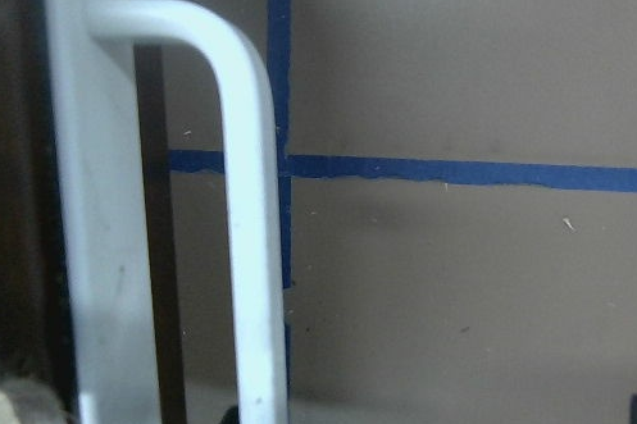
To bring the fingertips to the white bar handle at (x=131, y=19), the gripper must move 6.3cm left, 9.6cm up and 3.8cm back.
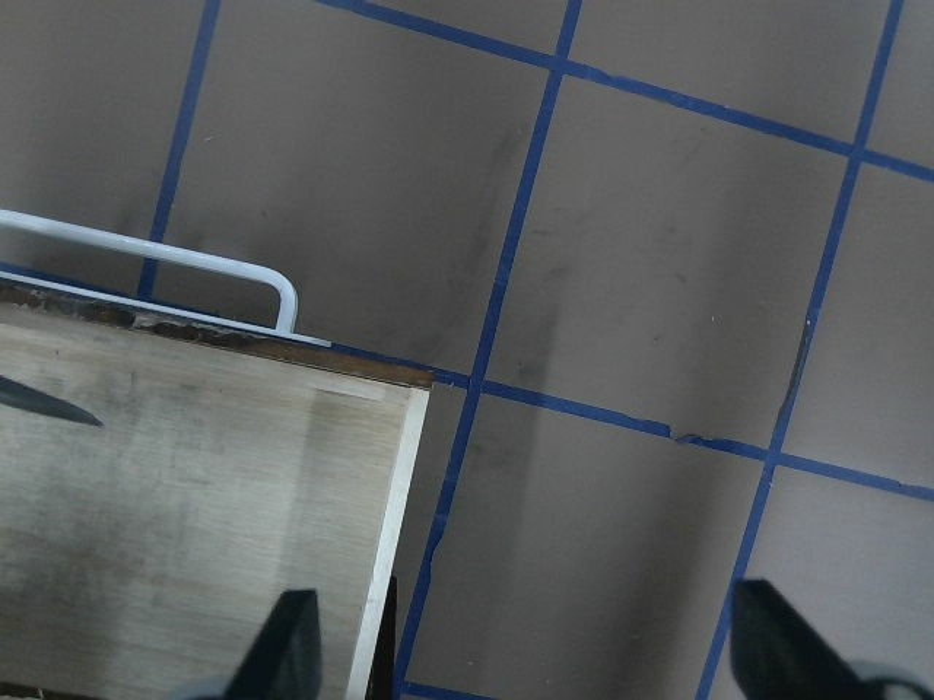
To bring the fingertips to the scissors at (x=18, y=394), the gripper must move 25.7cm left, 1.4cm up and 20.2cm forward.
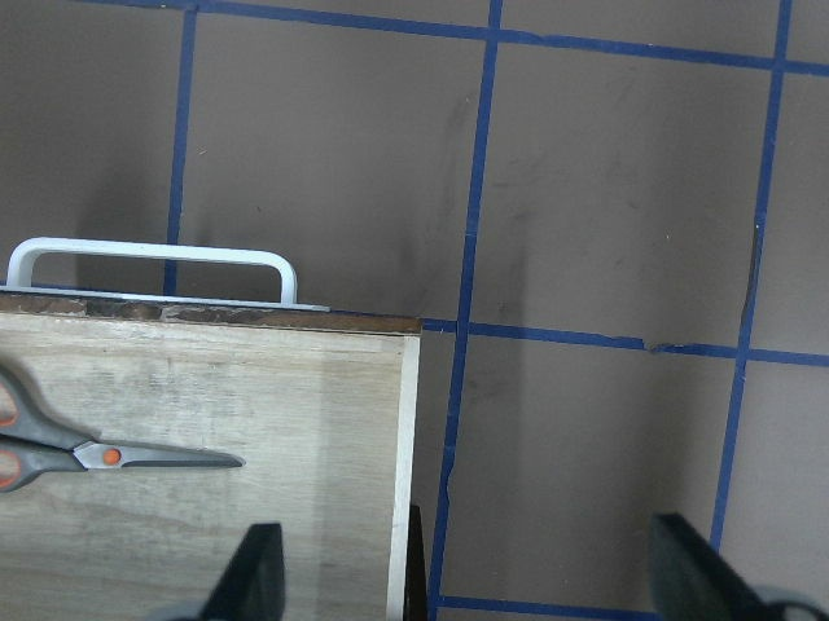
To bring the fingertips to the white bar handle at (x=21, y=264), the gripper must move 24.4cm left, 6.6cm up and 19.3cm forward.
